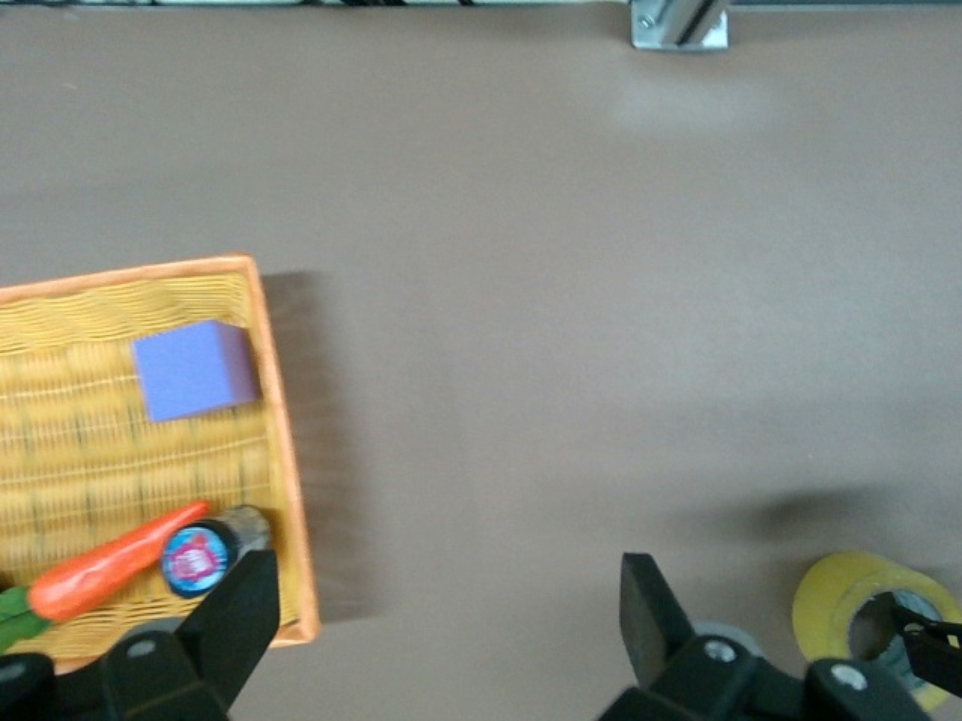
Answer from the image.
In this image, the depth of the roll at pixel (x=850, y=579) is roughly 44.0 cm.
Depth-wise, along the approach, the purple block at pixel (x=196, y=368) lies in front of the fingers by 25.1 cm.
In the wrist camera image, the vertical offset of the purple block at pixel (x=196, y=368) from the gripper's pointing line is 3.9 cm up.
